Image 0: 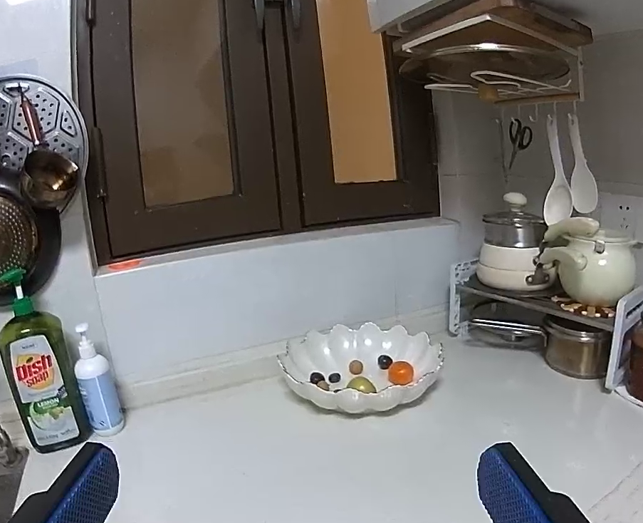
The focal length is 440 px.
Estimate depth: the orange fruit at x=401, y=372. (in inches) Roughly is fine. I'd estimate 29in.
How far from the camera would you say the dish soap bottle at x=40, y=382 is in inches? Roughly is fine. That's 22in.
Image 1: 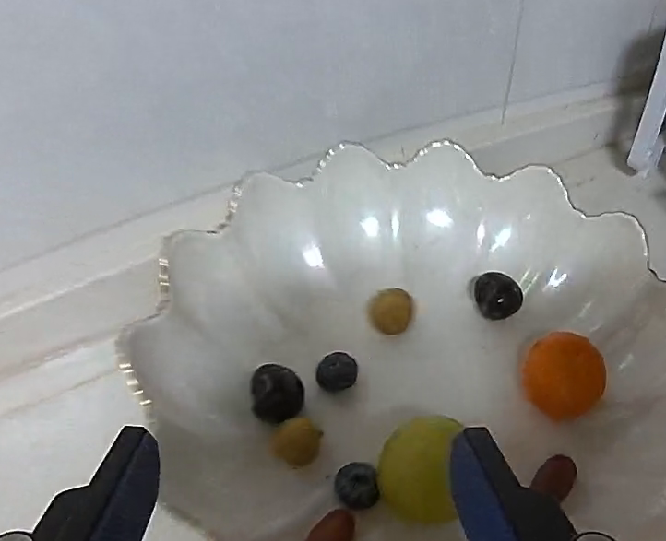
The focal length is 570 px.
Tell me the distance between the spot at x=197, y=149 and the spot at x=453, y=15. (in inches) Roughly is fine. Approximately 7in.
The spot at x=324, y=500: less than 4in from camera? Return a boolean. false
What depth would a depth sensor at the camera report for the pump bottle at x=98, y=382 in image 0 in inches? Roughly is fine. I'd say 24in.
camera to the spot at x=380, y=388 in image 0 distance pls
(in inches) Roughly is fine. Estimated at 29in.
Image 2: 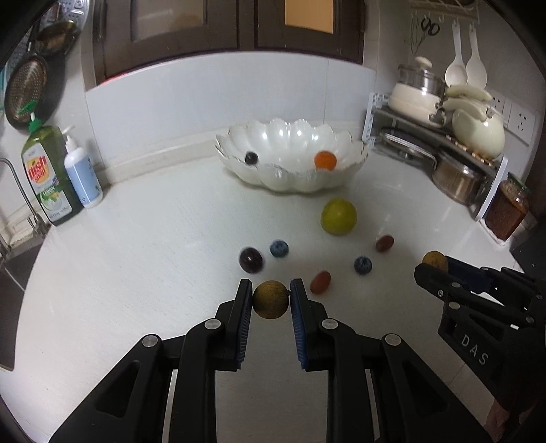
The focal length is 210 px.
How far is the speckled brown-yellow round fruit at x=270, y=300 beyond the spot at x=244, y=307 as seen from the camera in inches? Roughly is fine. 1in behind.
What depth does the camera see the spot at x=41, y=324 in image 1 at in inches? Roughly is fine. Depth: 12in.
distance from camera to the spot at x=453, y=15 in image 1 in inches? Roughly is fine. Its depth is about 13in.
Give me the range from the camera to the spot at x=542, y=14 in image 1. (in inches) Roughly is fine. Approximately 14in.
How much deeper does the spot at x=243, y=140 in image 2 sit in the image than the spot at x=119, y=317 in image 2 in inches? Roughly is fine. That's about 10in.
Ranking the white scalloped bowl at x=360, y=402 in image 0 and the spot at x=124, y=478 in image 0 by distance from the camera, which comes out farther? The white scalloped bowl at x=360, y=402 in image 0, by depth.
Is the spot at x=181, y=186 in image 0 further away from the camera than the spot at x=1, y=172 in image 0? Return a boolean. true
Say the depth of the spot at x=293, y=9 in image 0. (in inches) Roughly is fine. Its depth is about 31in.
